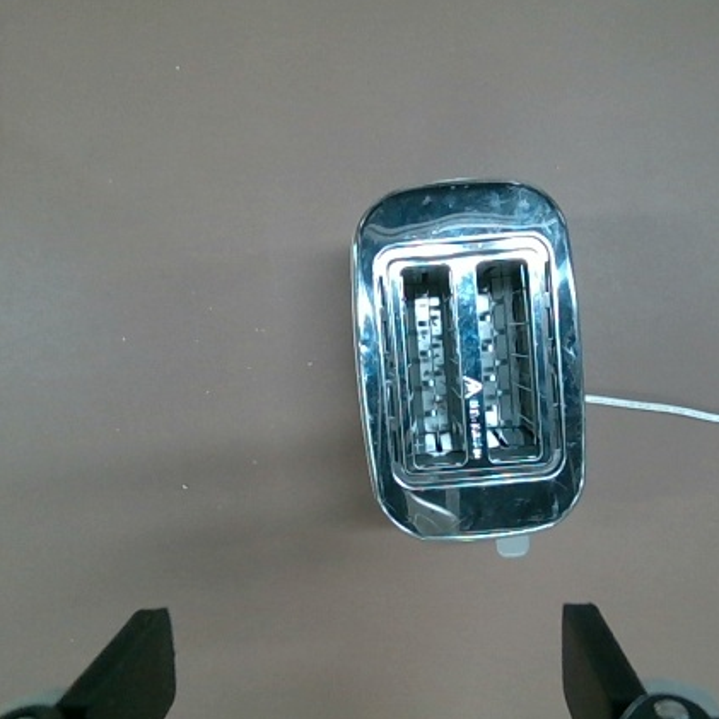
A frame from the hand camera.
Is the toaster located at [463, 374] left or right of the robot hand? right
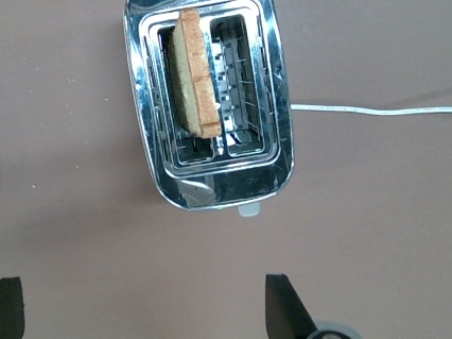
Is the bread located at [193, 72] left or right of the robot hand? right
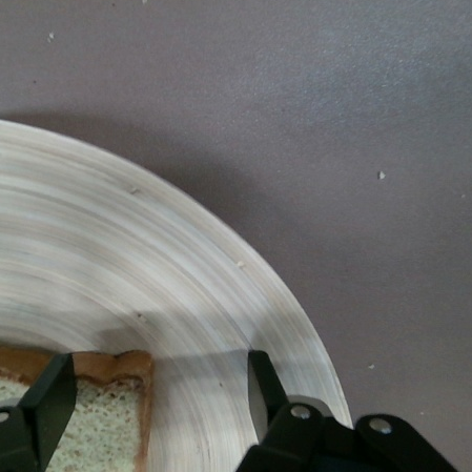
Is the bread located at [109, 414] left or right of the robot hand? left
